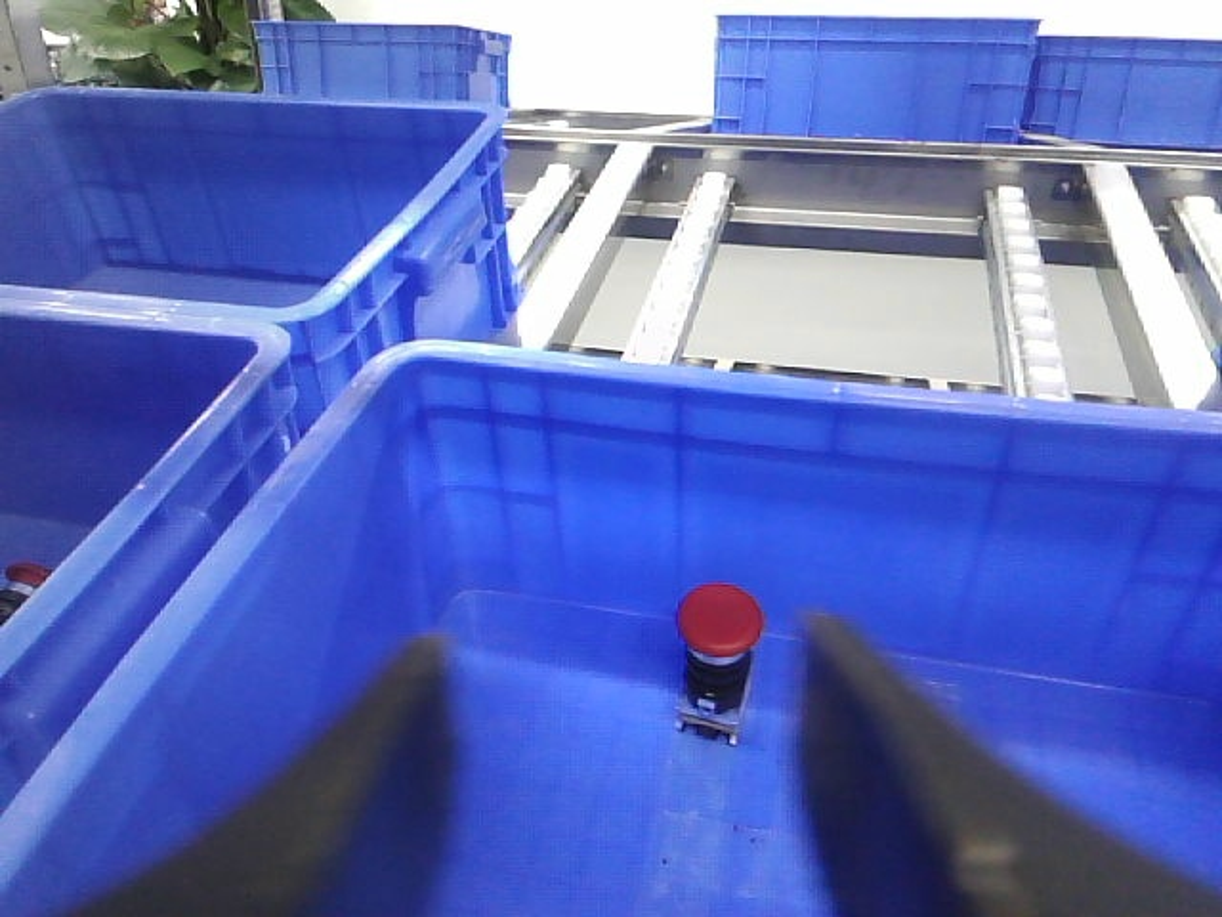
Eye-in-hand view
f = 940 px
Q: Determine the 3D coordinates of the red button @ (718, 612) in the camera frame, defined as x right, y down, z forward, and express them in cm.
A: (5.1, 7.9, 42.4)
